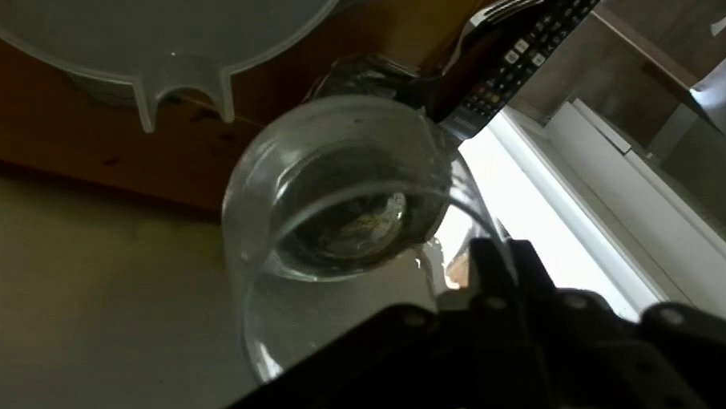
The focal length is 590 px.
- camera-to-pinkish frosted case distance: No pinkish frosted case visible
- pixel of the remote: (531, 42)
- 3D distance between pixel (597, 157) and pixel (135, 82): 141.7 cm
